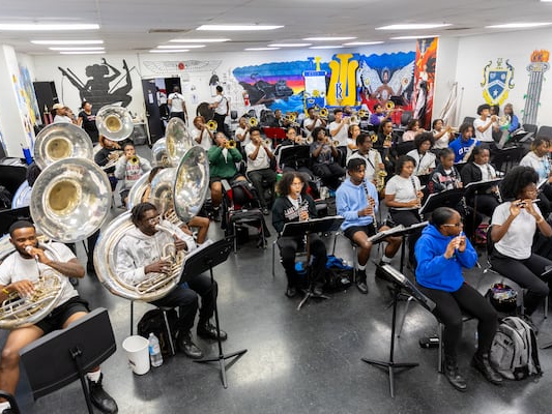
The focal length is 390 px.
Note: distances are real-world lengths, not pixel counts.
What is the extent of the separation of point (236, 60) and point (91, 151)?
1082 centimetres

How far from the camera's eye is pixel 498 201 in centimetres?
554

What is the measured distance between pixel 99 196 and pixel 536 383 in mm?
4217

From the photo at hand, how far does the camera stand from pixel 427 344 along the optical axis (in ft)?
11.9

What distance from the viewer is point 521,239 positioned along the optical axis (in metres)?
3.70

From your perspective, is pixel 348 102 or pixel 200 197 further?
pixel 348 102

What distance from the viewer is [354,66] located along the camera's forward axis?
656 inches

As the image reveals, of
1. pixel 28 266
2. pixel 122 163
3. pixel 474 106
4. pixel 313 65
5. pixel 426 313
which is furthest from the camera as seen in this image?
pixel 313 65

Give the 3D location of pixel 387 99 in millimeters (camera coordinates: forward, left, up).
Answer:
(15055, -4308, 4126)

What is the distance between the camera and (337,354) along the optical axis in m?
3.62

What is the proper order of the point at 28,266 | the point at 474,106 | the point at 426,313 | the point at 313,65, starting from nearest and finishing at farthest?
the point at 28,266 < the point at 426,313 < the point at 474,106 < the point at 313,65

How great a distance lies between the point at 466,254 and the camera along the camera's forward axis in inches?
126

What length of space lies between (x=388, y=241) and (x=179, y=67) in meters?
12.3

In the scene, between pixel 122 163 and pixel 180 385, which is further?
pixel 122 163

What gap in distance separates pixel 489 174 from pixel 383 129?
3.02 metres

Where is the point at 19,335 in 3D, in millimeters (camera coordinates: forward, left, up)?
(2969, 1893, -951)

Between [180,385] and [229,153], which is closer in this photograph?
[180,385]

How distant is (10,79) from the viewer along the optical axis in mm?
8200

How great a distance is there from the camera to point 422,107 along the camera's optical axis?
42.3ft

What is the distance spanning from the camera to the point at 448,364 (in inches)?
128

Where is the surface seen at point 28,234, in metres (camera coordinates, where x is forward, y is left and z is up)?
(3.07, 1.89, -0.21)

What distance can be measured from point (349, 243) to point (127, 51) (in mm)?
10122

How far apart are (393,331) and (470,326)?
130cm
